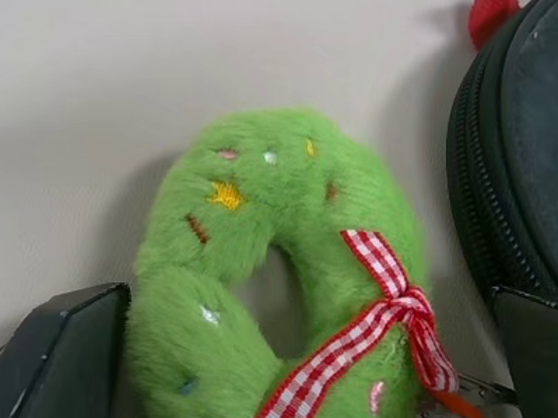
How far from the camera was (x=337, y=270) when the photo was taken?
0.343ft

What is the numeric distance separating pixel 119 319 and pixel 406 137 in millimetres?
85

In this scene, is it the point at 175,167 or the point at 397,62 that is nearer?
the point at 175,167

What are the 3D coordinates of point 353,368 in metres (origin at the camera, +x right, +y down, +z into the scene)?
(0.012, 0.026, 0.088)

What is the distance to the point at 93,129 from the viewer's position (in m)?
0.118

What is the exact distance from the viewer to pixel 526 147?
12.4 cm

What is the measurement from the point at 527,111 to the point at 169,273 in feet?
0.286

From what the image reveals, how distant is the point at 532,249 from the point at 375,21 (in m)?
0.080

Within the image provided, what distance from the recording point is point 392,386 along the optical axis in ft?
0.292

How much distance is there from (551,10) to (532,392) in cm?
9.4

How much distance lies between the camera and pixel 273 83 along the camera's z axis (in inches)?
5.31

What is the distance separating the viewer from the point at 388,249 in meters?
0.104

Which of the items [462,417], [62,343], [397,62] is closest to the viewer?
[62,343]

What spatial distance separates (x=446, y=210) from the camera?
0.134 m

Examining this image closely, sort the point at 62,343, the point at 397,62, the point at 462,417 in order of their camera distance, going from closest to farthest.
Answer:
the point at 62,343 → the point at 462,417 → the point at 397,62

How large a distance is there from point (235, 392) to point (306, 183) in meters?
0.043

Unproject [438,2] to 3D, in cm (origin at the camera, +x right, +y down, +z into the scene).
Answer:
(4.6, -6.0, 16.5)

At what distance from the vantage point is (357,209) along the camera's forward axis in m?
0.106

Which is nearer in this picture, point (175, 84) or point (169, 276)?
point (169, 276)

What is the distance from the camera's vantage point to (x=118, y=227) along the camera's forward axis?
0.361 ft

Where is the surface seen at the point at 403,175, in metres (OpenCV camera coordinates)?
(0.030, -0.008, 0.135)

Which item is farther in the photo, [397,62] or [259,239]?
[397,62]
